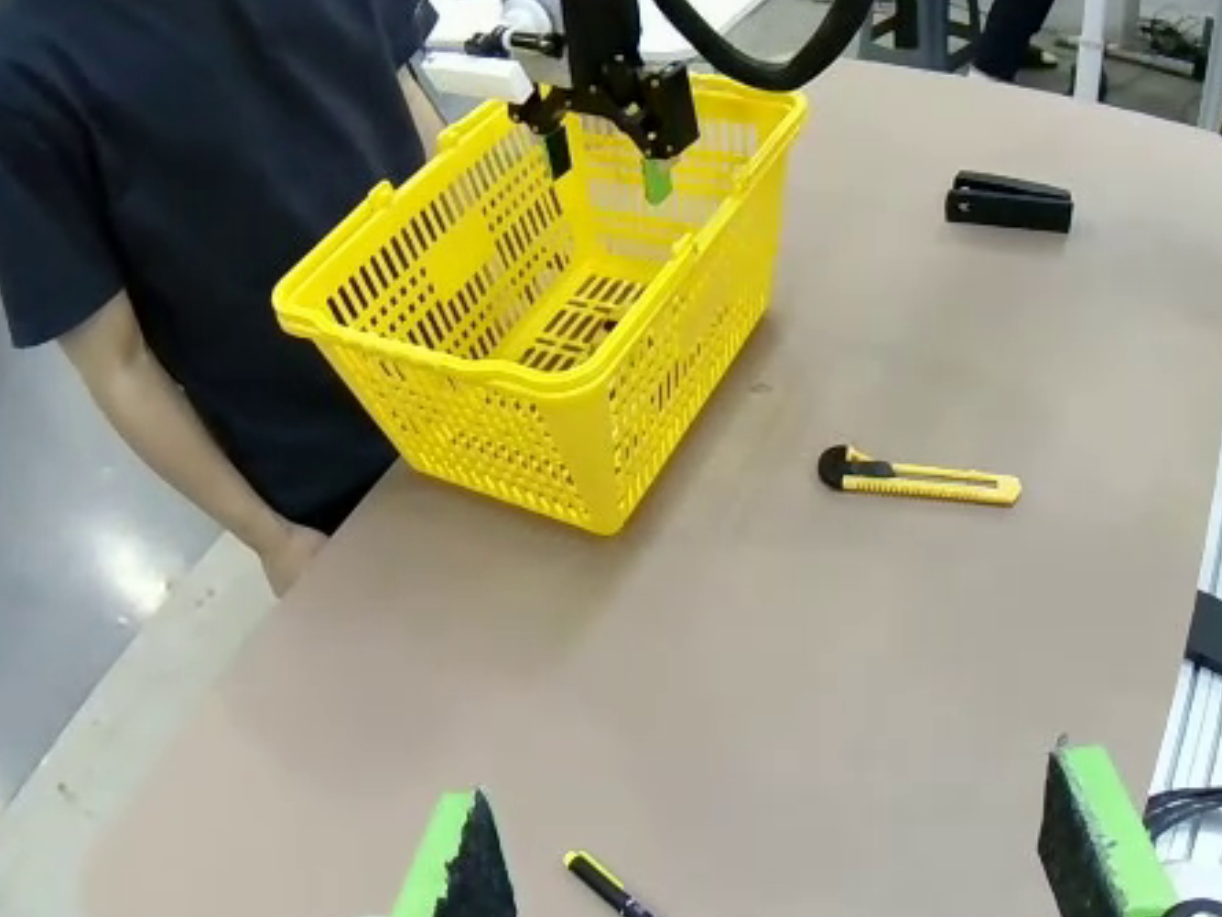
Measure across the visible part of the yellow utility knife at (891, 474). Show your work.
True size ≈ 14.5 cm
Edge pixels: (818, 464), (1020, 493)
Size in pixels = √((1020 - 818)² + (493 - 464)²) = 204 px
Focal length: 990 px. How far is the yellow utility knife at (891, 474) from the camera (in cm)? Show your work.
Depth = focal length · true size / size in pixels = 990 · 14.5 / 204 = 70.4 cm
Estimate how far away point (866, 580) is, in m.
0.650
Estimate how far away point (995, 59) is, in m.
2.600
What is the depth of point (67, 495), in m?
2.073
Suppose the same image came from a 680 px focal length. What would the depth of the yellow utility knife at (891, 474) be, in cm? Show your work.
Depth = focal length · true size / size in pixels = 680 · 14.5 / 204 = 48.3 cm
